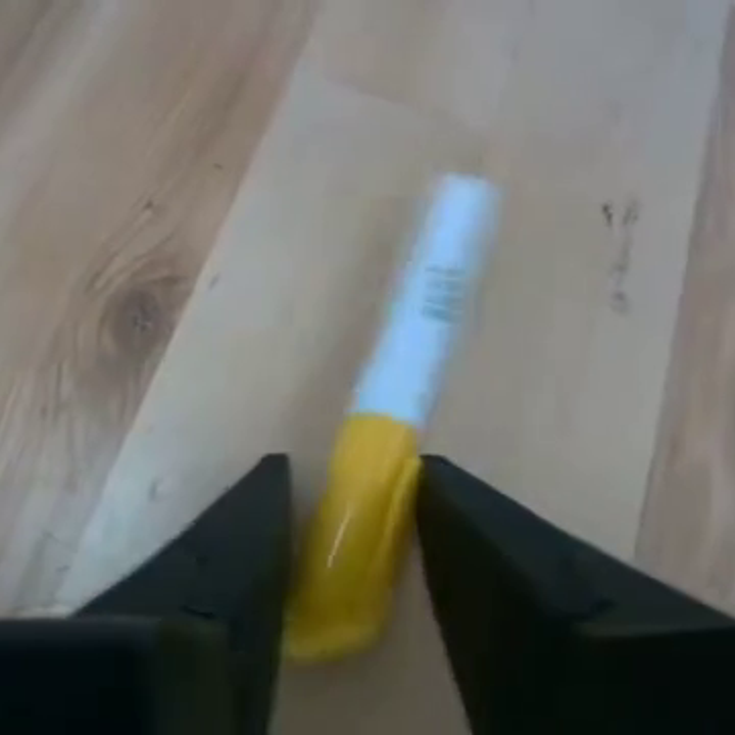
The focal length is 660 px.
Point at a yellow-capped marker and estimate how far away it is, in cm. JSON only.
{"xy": [337, 615], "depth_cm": 9.6}
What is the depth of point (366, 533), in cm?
9.9
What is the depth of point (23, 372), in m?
0.115
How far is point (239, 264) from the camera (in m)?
0.124
